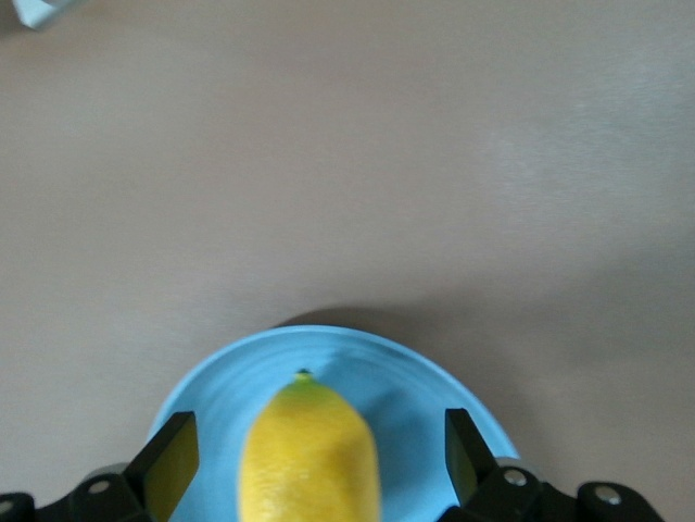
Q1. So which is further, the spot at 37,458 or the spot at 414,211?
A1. The spot at 37,458

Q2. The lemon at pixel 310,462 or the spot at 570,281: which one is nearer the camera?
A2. The lemon at pixel 310,462

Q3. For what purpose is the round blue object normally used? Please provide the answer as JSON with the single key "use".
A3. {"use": "holding or serving food"}

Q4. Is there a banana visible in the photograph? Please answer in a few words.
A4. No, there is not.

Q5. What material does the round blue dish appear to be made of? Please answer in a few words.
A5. It appears to be plastic.

